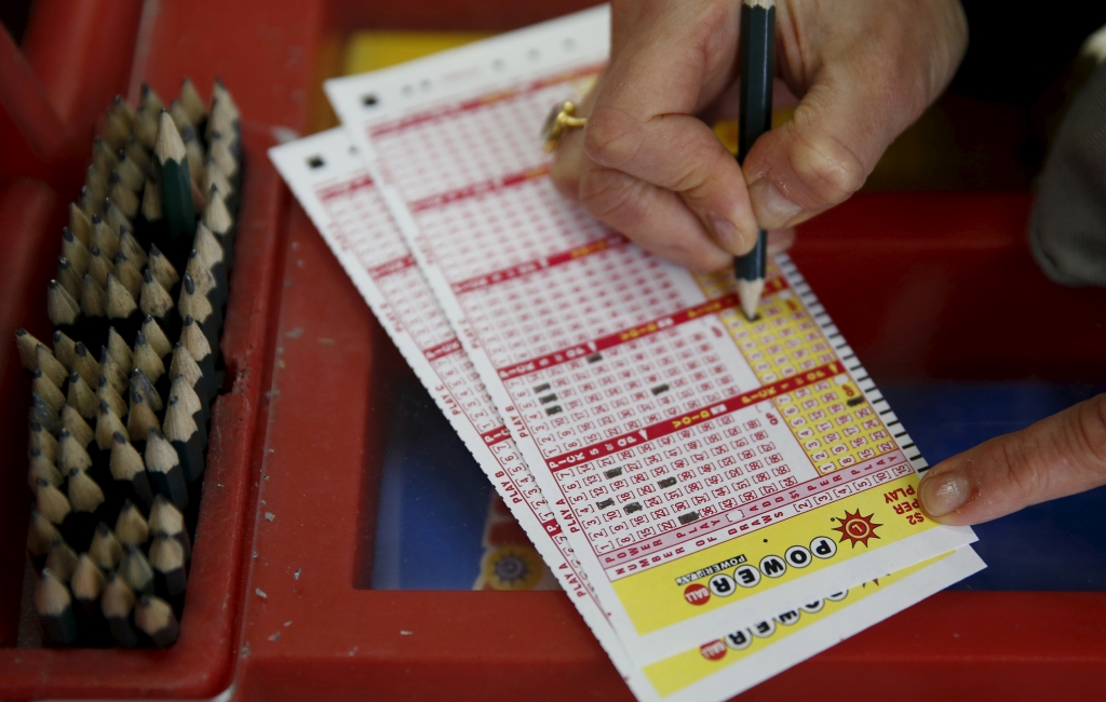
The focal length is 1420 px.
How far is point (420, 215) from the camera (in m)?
0.38
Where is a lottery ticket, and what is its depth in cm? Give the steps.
Pixel: (470, 413)
Edge pixels: (271, 152), (785, 666)
Size in the image = √((785 − 271)² + (666 − 152)²) = 727 px
Physical size ≈ 18.1 cm
Distance = focal length × physical size / size in the image = 1420 × 18.1 / 727 = 35.4 cm
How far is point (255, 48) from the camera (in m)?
0.41
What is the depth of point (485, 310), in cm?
36.1
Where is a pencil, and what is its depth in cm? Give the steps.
Pixel: (175, 185)
Edge pixels: (163, 109), (183, 256)
Size in the image = √((183 − 163)² + (256 − 109)²) = 148 px
Physical size ≈ 3.5 cm
Distance = focal length × physical size / size in the image = 1420 × 3.5 / 148 = 33.6 cm
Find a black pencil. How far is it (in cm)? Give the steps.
Pixel: (166, 467)
Edge pixels: (170, 401), (178, 509)
Size in the image = √((178 − 170)² + (509 − 401)²) = 108 px
Physical size ≈ 2.3 cm
Distance = focal length × physical size / size in the image = 1420 × 2.3 / 108 = 30.2 cm
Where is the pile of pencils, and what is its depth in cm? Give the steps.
Pixel: (131, 370)
Edge pixels: (91, 645), (184, 83)
Size in the image = √((184 − 91)² + (645 − 83)²) = 570 px
Physical size ≈ 12.6 cm
Distance = focal length × physical size / size in the image = 1420 × 12.6 / 570 = 31.4 cm
